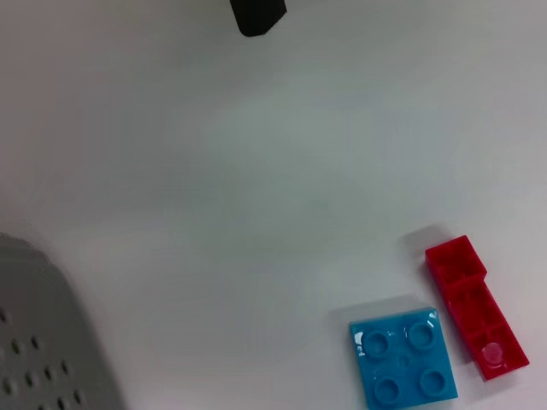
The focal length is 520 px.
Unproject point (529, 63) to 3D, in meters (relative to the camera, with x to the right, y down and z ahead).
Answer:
(0.101, -0.056, 0.203)

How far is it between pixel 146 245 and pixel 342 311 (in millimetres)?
83

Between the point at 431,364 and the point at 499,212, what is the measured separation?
0.06 m

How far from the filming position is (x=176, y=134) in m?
0.22

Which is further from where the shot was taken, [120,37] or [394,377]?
[120,37]

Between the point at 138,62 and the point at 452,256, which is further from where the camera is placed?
the point at 138,62

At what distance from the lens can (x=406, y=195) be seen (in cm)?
20.2

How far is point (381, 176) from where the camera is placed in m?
0.20

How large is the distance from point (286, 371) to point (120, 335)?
68 mm

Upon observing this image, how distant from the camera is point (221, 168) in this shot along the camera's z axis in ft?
0.70

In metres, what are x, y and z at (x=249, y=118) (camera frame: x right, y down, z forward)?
(-0.008, -0.037, 0.215)

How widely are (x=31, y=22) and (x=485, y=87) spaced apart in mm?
195

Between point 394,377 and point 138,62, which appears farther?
point 138,62

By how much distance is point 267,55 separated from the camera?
21.7cm

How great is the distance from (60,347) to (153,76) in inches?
4.54

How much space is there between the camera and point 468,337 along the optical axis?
0.603 ft

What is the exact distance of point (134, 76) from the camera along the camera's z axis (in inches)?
8.83

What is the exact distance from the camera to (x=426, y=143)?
20.4cm

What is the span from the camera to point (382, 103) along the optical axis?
208 millimetres

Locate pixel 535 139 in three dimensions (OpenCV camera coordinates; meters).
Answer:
(0.101, -0.026, 0.199)

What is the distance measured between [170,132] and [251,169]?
0.04 meters
